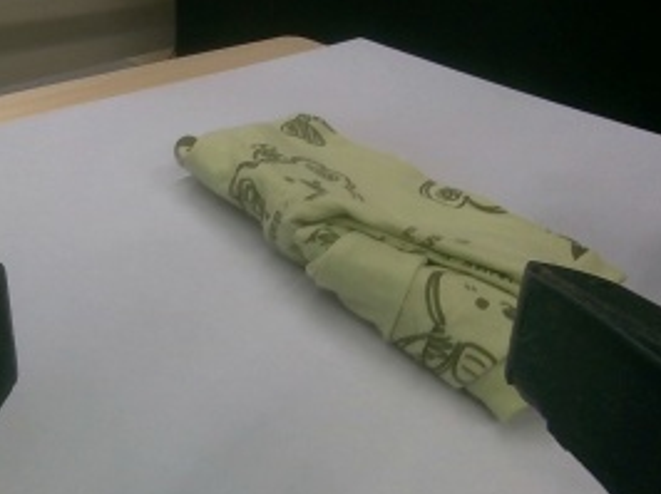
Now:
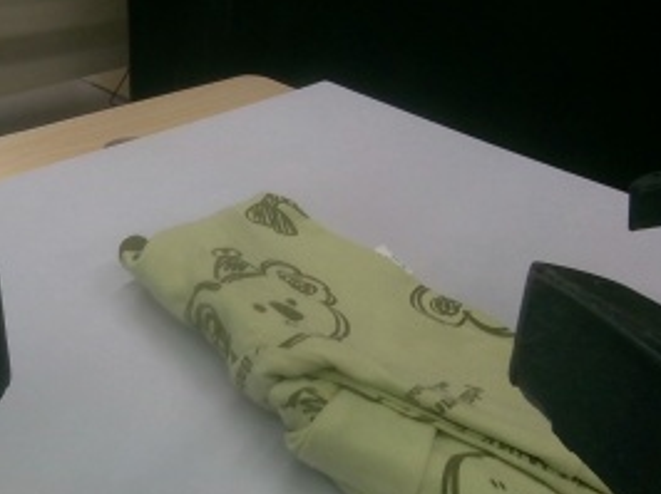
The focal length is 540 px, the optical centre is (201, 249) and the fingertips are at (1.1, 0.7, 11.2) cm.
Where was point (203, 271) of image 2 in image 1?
[244, 156]
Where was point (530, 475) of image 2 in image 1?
[499, 287]
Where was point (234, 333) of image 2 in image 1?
[268, 196]
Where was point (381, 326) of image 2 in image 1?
[391, 203]
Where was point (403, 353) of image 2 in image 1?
[407, 218]
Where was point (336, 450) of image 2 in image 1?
[344, 267]
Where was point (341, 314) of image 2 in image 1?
[358, 193]
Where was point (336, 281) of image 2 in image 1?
[356, 175]
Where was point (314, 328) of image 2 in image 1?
[333, 197]
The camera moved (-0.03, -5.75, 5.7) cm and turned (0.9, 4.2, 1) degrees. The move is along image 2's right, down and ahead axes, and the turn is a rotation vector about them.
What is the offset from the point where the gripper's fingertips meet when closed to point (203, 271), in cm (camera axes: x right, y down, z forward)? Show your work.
Match in image 1: (244, 156)
Lens distortion: small
With the camera's turn undone = (244, 156) rotated by (-0.9, -4.2, -1) degrees = (203, 165)
Parallax in y = 165 − 271 = -106 px
Pixels from centre = 165 − 249 = -84 px
Depth = (focal length × move down − pixels from centre × move ahead) ÷ parallax = (540 × (-5.75) − (-84) × 5.7) ÷ (-106) = (-3105 − (-478.8)) ÷ (-106) = -2626.2 ÷ (-106) = 24.8 cm
Right of the camera = (x − centre x) × depth ÷ focal length = (203 − 201) × 24.8 ÷ 540 = 0.1 cm
Down from the camera = (y − centre y) × depth ÷ focal length = (271 − 249) × 24.8 ÷ 540 = 1.0 cm
From the fingertips = (right, down, depth) − fingertips = (0.1, 1.0, 24.8) − (1.1, 0.7, 11.2) = (-1.0, 0.3, 13.6) cm
Is that point where the fingertips would close? no
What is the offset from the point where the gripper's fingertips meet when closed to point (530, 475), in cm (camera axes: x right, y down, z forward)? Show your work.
Match in image 1: (499, 287)
Lens distortion: small
With the camera's turn undone = (499, 287) rotated by (-0.9, -4.2, -1) degrees = (450, 289)
Parallax in y = 289 − 475 = -186 px
Pixels from centre = 289 − 249 = 40 px
Depth = (focal length × move down − pixels from centre × move ahead) ÷ parallax = (540 × (-5.75) − 40 × 5.7) ÷ (-186) = (-3105 − 228) ÷ (-186) = -3333 ÷ (-186) = 17.9 cm
Right of the camera = (x − centre x) × depth ÷ focal length = (530 − 201) × 17.9 ÷ 540 = 10.9 cm
Down from the camera = (y − centre y) × depth ÷ focal length = (475 − 249) × 17.9 ÷ 540 = 7.5 cm
From the fingertips = (right, down, depth) − fingertips = (10.9, 7.5, 17.9) − (1.1, 0.7, 11.2) = (9.8, 6.8, 6.7) cm
Is that point where the fingertips would close? no
